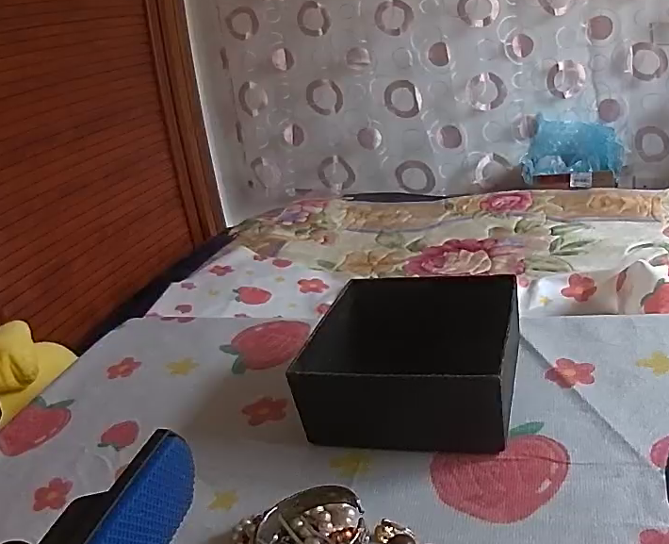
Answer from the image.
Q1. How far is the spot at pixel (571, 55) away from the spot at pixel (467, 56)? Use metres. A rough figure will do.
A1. 0.4m

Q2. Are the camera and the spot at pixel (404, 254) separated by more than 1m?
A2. yes

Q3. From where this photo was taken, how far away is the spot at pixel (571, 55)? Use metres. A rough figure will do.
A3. 1.9m

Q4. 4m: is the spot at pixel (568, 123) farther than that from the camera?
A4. no

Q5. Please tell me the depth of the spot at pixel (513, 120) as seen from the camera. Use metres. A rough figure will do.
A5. 2.0m

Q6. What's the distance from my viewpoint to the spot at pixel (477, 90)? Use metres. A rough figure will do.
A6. 2.0m

